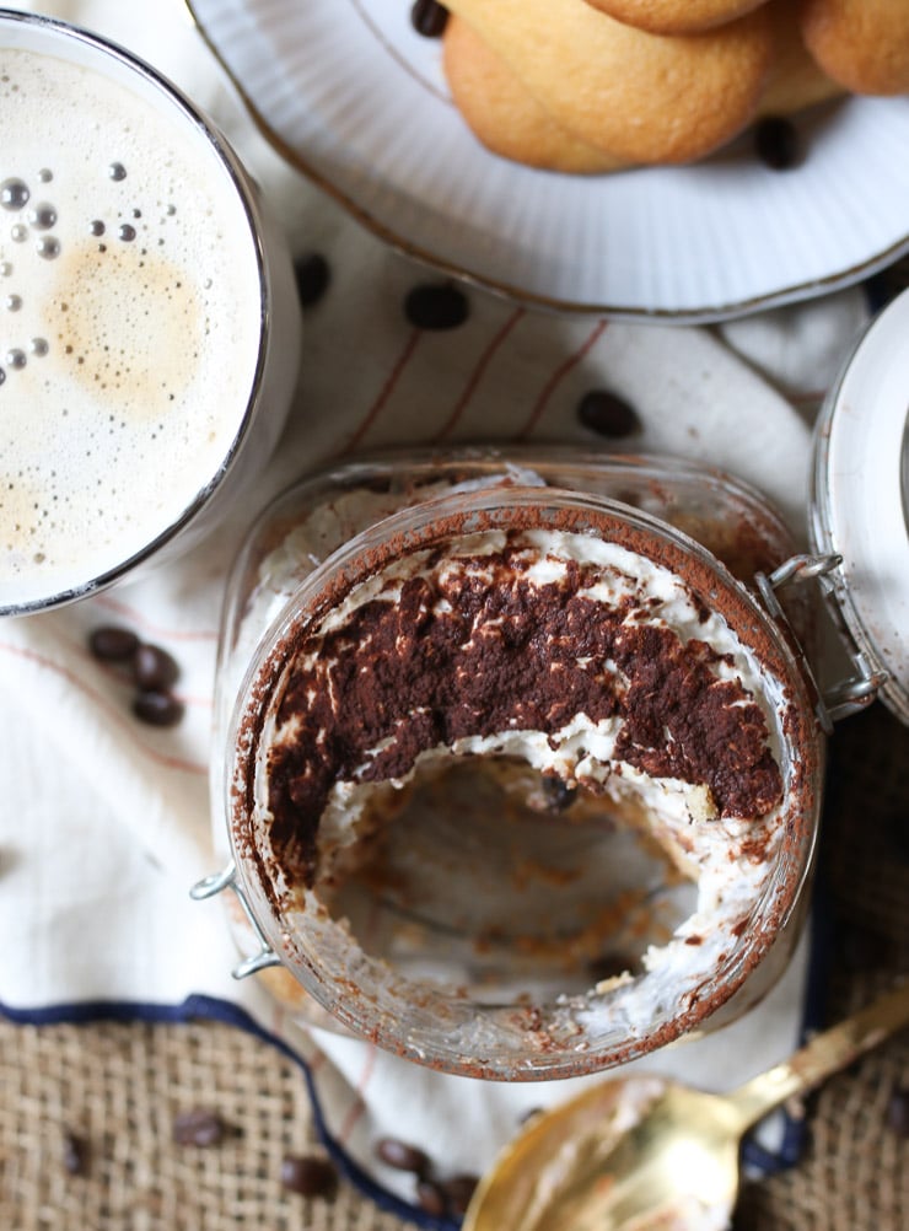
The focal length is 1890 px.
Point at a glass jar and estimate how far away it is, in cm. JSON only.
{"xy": [518, 757], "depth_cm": 32.4}
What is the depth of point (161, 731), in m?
0.372
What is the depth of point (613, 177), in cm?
34.8
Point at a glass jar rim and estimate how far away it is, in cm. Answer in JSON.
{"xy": [452, 1014], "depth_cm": 31.8}
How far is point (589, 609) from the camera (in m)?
0.290
